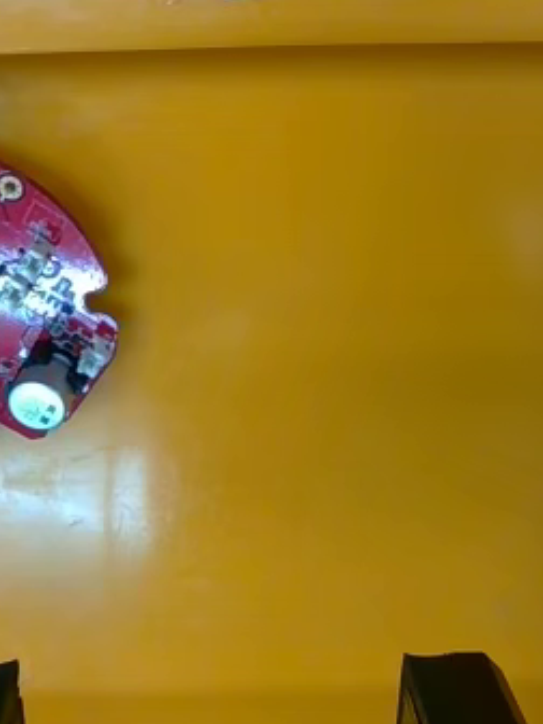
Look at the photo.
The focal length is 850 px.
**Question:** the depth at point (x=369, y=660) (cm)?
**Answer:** Around 30.4 centimetres.

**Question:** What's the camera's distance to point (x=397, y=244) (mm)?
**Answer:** 231 millimetres or so.

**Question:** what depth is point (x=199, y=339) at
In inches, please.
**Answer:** Somewhere near 9.5 inches.

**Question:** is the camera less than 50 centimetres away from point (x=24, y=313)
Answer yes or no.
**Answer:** yes

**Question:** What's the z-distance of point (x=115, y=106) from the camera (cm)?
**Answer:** It's roughly 20.8 centimetres from the lens.

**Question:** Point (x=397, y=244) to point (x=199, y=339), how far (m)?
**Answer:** Approximately 0.061 metres.

